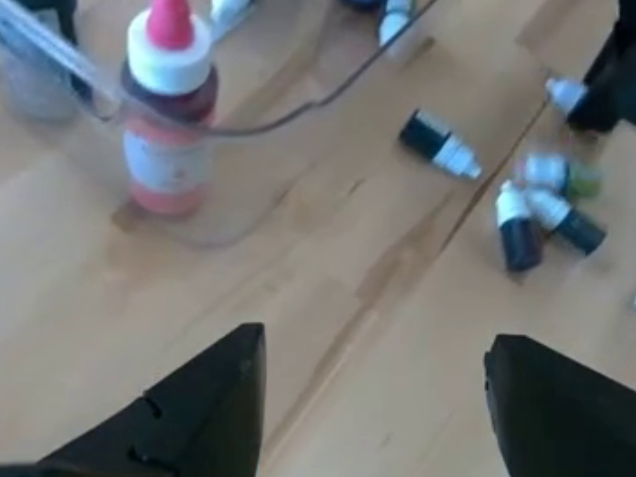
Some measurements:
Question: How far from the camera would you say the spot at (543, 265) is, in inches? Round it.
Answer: About 12 inches

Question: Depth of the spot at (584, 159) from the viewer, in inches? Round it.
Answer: About 14 inches

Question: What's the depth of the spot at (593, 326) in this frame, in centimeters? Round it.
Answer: About 30 centimeters

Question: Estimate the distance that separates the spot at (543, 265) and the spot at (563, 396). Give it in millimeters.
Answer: About 247 millimeters

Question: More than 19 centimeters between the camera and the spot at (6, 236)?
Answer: Yep

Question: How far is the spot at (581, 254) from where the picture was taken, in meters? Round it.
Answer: About 0.32 meters

